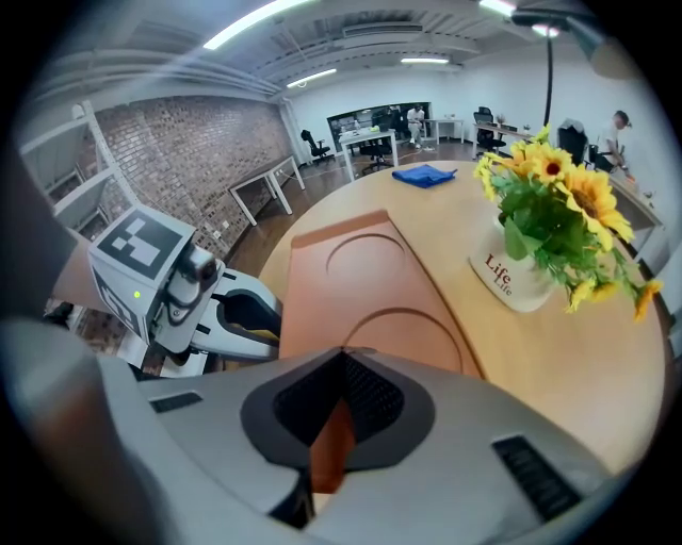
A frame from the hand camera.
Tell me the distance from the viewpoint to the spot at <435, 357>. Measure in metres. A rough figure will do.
0.08
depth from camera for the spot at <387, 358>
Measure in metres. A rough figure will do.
0.09
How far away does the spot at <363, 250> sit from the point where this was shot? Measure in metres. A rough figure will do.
0.15
